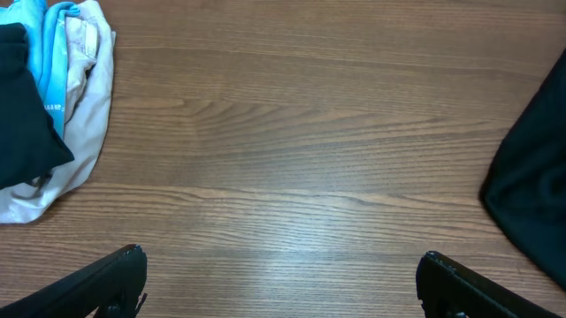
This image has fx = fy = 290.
Q1. Would you be wrong to say the small white tag at column 91, row 31 is in neither the centre nor the left of the picture?
a: no
b: yes
A1. b: yes

Q2. If a vertical line through the gripper splits the frame and I delete the piece holding the small white tag at column 91, row 31, is it the left or right piece that gets deleted?
a: left
b: right
A2. a: left

